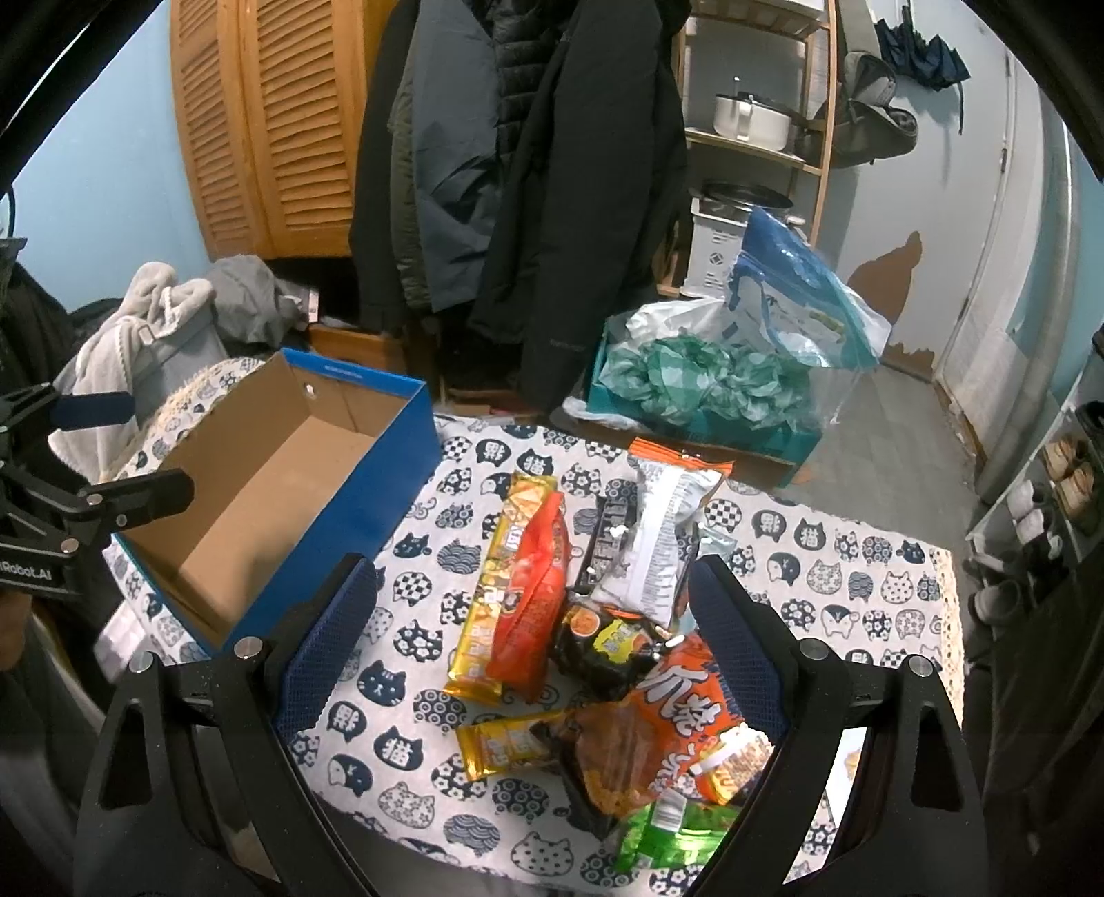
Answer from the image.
<question>Which one is closer up, the yellow packet at pixel (526, 493) or the orange bag at pixel (530, 611)?</question>
<answer>the orange bag</answer>
<question>Does the orange bag at pixel (530, 611) fit in 0.8 inches of space side to side?</question>
<answer>nope</answer>
